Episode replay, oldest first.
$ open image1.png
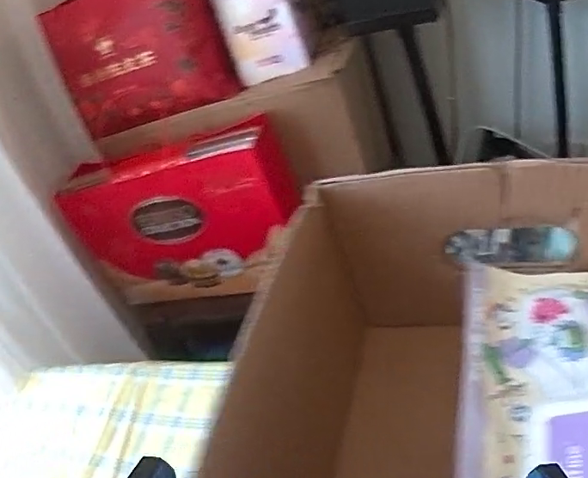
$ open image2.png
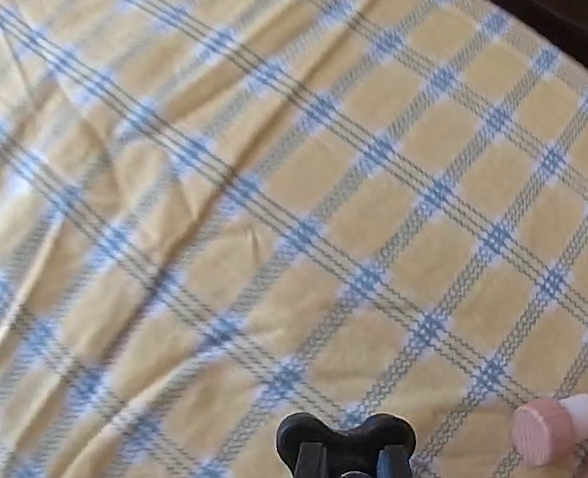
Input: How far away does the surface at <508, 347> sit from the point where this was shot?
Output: Its depth is about 18.8 cm.
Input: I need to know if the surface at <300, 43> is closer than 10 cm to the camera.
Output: nope
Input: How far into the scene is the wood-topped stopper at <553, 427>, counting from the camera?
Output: It's about 15.8 cm away.
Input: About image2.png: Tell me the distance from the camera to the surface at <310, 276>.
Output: Somewhere near 19.6 cm.
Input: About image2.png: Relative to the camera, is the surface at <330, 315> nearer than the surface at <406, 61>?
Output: yep
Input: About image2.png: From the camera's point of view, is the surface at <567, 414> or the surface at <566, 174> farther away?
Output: The more distant is the surface at <566, 174>.
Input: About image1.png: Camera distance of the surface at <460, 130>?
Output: 96.7 cm.
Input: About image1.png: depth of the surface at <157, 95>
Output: Roughly 68.8 cm.
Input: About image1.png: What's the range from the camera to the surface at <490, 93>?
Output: The surface at <490, 93> sits about 93.5 cm away.
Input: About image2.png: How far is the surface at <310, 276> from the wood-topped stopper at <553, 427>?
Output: Estimated: 10.4 cm.
